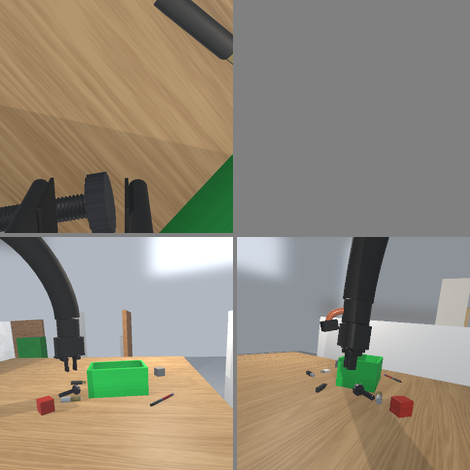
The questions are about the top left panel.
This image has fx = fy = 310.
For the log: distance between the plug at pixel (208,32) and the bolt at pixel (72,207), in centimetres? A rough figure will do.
approx. 10 centimetres
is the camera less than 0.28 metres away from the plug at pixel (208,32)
yes
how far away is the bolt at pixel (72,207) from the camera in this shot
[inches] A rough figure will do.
approx. 6 inches
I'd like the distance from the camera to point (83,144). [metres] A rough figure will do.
approx. 0.16 metres
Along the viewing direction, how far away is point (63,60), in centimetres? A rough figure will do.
approx. 14 centimetres
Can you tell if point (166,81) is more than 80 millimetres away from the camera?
yes
